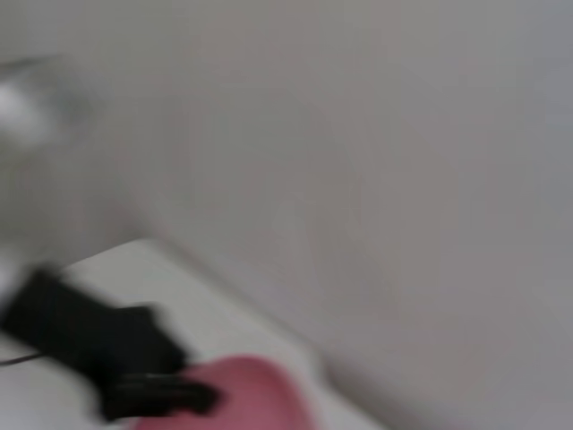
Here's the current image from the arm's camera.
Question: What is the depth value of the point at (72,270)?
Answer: about 0.767 m

